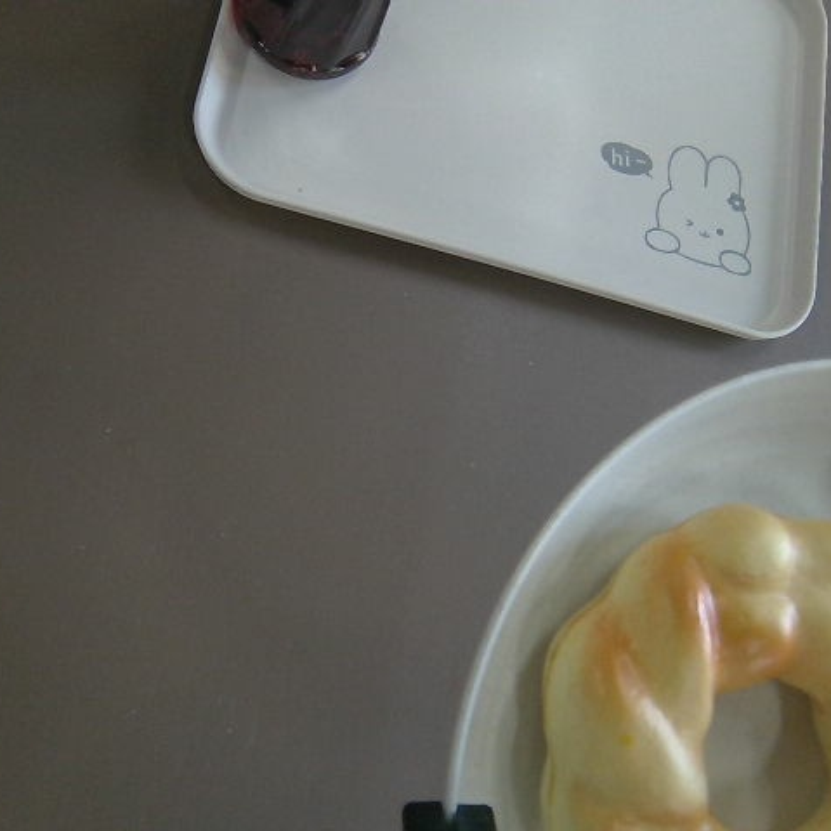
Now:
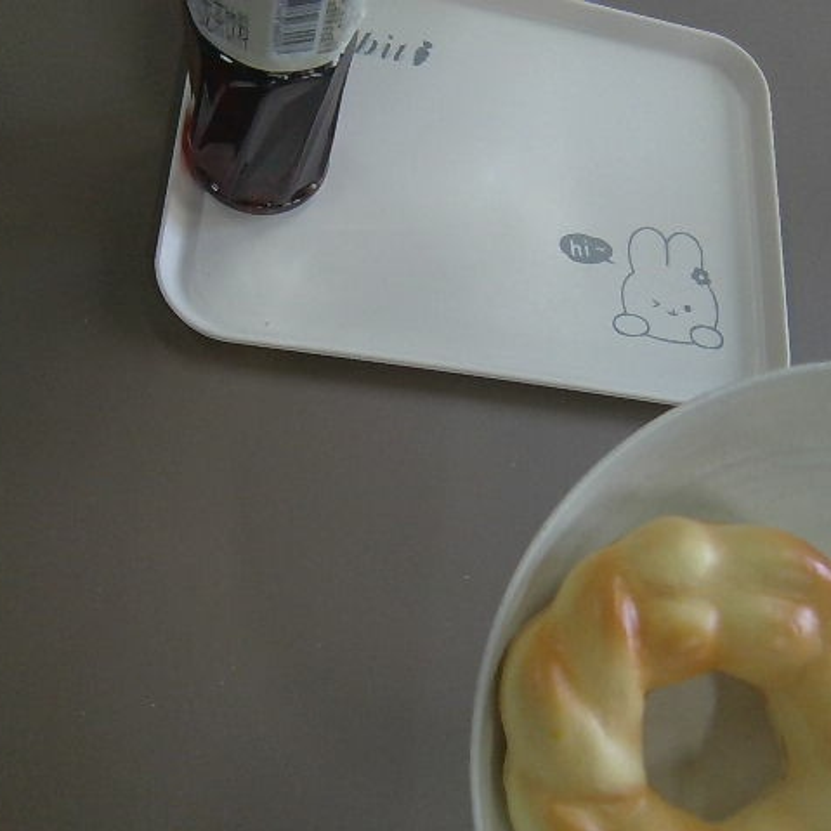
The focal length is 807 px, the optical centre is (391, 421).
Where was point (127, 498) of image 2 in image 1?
[144, 344]
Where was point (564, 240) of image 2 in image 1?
[606, 147]
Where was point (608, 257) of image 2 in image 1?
[647, 170]
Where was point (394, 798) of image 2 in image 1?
[381, 666]
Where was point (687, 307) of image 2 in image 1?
[720, 231]
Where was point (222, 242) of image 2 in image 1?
[263, 100]
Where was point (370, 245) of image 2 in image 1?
[412, 125]
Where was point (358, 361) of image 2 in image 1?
[388, 240]
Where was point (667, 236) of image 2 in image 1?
[708, 158]
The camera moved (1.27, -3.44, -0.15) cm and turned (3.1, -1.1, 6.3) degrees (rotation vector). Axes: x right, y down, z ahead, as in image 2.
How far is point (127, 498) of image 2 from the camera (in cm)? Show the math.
In image 1: (144, 344)
Lens distortion: small
Corrected for the turn = (144, 344) rotated by (-3.1, 1.1, -6.3) degrees = (157, 415)
Disparity in y = 415 − 498 = -83 px
Pixels from centre = 415 − 421 = -6 px
Depth = (focal length × move down − pixels from centre × move ahead) / disparity = (807 × (-3.44) − (-6) × (-0.15)) / (-83) = (-2776.08 − 0.9) / (-83) = -2776.98 / (-83) = 33.5 cm
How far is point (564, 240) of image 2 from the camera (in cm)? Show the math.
In image 1: (606, 147)
Lens distortion: small
Corrected for the turn = (606, 147) rotated by (-3.1, 1.1, -6.3) degrees = (590, 171)
Disparity in y = 171 − 240 = -69 px
Pixels from centre = 171 − 421 = -250 px
Depth = (focal length × move down − pixels from centre × move ahead) / disparity = (807 × (-3.44) − (-250) × (-0.15)) / (-69) = (-2776.08 − 37.5) / (-69) = -2813.58 / (-69) = 40.8 cm
